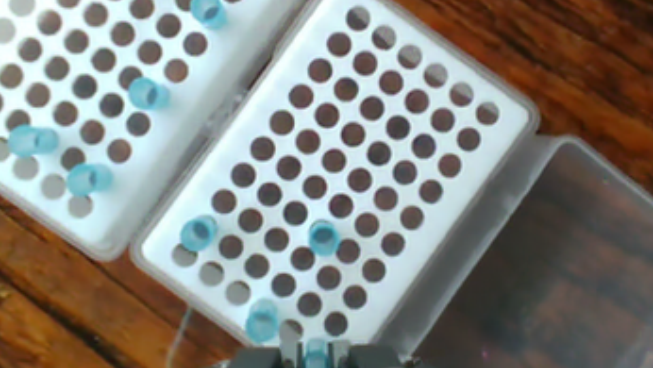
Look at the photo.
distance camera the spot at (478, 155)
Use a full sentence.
The spot at (478, 155) lies at roughly 275 millimetres from the camera.
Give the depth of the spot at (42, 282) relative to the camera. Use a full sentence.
The photo places the spot at (42, 282) at a depth of 331 millimetres.
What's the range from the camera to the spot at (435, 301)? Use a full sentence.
The distance from the camera to the spot at (435, 301) is 288 millimetres.
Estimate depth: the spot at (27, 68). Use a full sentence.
From the viewpoint of this photo, the spot at (27, 68) is 271 millimetres away.
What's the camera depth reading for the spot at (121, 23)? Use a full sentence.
In this image, the depth of the spot at (121, 23) is roughly 272 millimetres.
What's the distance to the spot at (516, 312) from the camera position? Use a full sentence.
From the viewpoint of this photo, the spot at (516, 312) is 334 millimetres away.
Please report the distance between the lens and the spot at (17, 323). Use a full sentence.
The camera is separated from the spot at (17, 323) by 332 millimetres.
